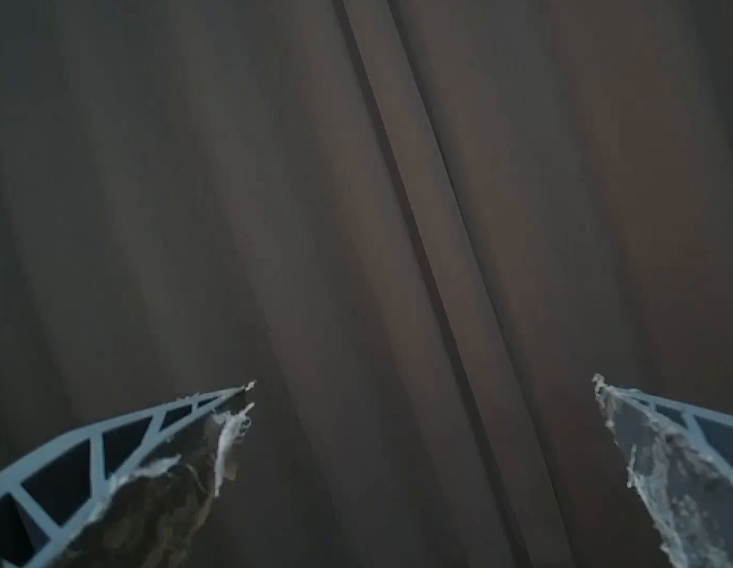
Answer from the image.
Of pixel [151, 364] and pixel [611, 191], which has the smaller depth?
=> pixel [611, 191]
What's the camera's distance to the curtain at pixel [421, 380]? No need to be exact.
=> approx. 783 millimetres
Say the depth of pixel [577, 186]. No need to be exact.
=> approx. 697 millimetres
